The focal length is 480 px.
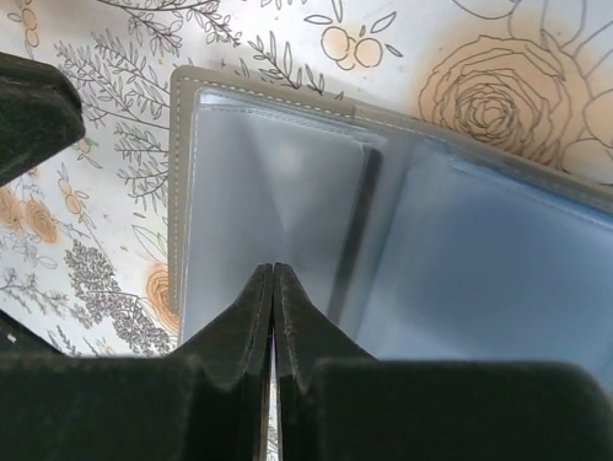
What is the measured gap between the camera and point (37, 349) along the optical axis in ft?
1.201

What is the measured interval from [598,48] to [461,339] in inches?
3.39

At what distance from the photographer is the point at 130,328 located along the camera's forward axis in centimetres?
27.1

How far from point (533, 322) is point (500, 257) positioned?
0.021 meters

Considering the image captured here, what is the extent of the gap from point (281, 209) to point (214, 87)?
4.8 cm

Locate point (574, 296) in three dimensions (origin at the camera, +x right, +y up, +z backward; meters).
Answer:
(0.069, -0.017, -0.128)

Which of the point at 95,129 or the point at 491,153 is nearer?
the point at 491,153

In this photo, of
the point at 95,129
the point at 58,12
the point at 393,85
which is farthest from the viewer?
the point at 95,129

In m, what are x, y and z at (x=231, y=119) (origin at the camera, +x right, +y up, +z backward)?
(-0.023, 0.034, -0.146)

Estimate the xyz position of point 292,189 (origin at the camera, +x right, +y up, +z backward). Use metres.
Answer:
(-0.004, 0.013, -0.148)

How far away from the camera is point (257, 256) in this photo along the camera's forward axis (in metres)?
0.163

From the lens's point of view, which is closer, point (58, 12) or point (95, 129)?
point (58, 12)

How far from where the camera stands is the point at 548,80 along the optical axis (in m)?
0.116

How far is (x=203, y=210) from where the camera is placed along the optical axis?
164mm

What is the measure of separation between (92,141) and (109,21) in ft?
0.195

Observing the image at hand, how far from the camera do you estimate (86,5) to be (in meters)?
0.180

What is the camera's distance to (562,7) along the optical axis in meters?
0.108

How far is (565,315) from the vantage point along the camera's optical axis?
131 mm

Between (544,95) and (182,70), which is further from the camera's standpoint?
(182,70)

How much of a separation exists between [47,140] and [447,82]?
100 millimetres

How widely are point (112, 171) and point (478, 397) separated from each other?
0.701 ft

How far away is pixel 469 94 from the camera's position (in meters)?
0.126

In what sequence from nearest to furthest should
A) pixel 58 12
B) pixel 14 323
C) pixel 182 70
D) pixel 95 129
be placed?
pixel 182 70, pixel 58 12, pixel 95 129, pixel 14 323
